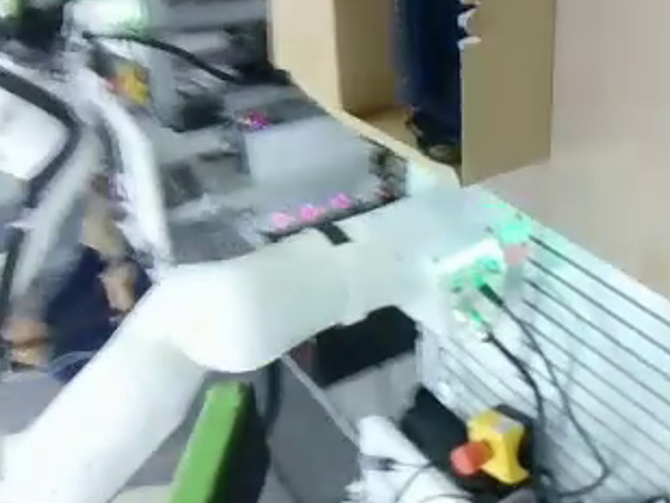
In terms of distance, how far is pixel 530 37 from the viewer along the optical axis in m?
0.52

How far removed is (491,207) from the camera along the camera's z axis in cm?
88.3

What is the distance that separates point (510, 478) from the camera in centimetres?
94.9

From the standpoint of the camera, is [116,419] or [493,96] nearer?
[493,96]

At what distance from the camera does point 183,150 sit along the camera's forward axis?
247.7 centimetres

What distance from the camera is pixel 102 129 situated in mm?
2740

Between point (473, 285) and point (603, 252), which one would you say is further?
point (473, 285)

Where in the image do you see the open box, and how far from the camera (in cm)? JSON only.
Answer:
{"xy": [504, 11], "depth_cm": 50.1}

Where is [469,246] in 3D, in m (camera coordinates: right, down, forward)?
(0.152, -0.005, 0.878)

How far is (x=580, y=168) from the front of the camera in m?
0.55

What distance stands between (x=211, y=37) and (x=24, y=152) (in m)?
1.82

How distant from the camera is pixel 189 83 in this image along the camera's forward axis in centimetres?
227.4

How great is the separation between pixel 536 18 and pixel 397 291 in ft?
1.38

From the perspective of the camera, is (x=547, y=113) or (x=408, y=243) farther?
(x=408, y=243)

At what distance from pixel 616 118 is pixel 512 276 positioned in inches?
15.71

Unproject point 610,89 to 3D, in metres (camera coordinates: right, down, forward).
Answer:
(0.186, -0.109, 0.500)

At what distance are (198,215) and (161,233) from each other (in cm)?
13.2

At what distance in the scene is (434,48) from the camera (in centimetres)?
54.3
